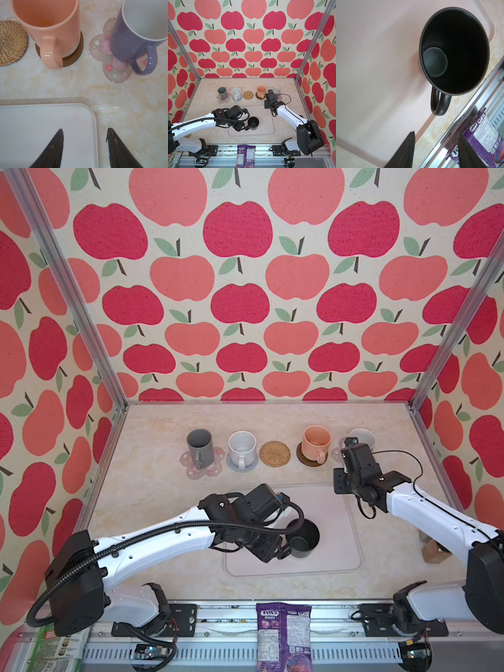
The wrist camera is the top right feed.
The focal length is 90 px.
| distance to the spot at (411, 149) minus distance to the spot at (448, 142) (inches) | -5.3 |
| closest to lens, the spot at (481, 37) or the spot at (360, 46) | spot at (481, 37) |
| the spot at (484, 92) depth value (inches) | 8.8 |
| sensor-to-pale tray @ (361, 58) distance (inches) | 7.1 |
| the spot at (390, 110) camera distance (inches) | 7.6 |
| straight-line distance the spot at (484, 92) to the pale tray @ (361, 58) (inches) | 11.0 |
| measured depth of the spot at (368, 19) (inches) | 6.9 |
